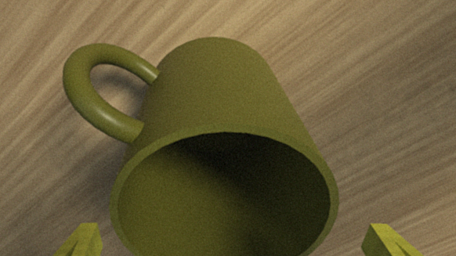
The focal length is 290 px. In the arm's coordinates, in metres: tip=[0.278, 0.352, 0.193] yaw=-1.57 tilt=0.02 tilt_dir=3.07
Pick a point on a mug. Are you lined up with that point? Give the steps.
Mug: pixel (209, 178)
Going straight down, the gripper lands at: (214, 84)
Gap right in the image ≈ -0.003 m
Gap up in the image ≈ -0.051 m
Image right, in the arm's axes = (cos(yaw), sin(yaw)) = (cos(-1.57), sin(-1.57)) = (0.001, -1.000)
Image up, in the arm's axes = (-sin(yaw), cos(yaw)) = (1.000, 0.001)
Move = gap right × image right + gap up × image up = -0.003 × (0.001, -1.000) + (-0.051) × (1.000, 0.001) = (-0.051, 0.003) m
Target = tip + move = (0.278, 0.352) + (-0.051, 0.003) = (0.227, 0.355) m
Distance to move = √((-0.051)² + 0.003²) = 0.051 m
Lined up (within 0.02 m)? 0.051 ≥ 0.02, so no
